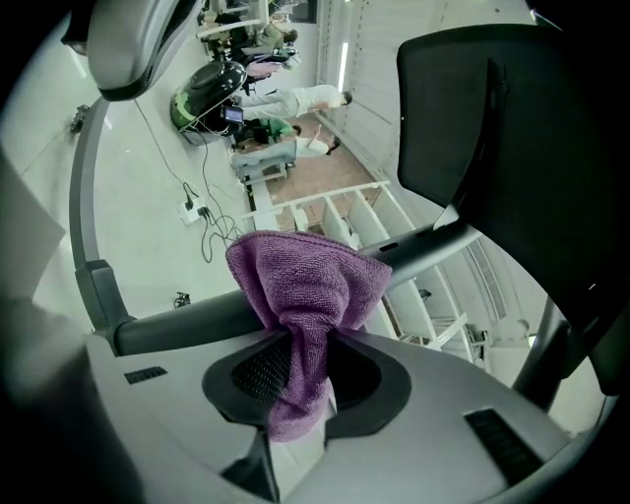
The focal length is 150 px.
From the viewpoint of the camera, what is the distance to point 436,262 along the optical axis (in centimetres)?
13.6

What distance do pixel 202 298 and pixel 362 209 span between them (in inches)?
73.13

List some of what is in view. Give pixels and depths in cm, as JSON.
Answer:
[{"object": "cloth", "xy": [305, 285], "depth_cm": 9.4}, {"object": "pole", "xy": [188, 319], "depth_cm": 10.2}]

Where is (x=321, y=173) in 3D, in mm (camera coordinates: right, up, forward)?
(193, 1595, 2842)

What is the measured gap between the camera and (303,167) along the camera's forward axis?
2883 mm

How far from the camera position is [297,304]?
93 mm

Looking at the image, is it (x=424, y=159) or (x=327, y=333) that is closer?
(x=327, y=333)

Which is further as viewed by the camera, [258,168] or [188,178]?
[258,168]

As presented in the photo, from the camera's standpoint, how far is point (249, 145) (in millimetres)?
1953

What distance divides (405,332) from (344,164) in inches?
132.16

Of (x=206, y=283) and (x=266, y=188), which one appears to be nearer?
(x=206, y=283)

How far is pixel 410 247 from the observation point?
130mm

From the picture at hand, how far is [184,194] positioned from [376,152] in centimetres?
376.6

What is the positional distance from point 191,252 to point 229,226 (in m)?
0.640

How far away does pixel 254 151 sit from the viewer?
6.165 ft

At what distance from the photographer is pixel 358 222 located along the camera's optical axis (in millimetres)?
2064

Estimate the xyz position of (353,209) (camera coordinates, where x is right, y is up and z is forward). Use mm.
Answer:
(605, 611, 2060)

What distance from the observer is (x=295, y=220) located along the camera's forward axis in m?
1.592
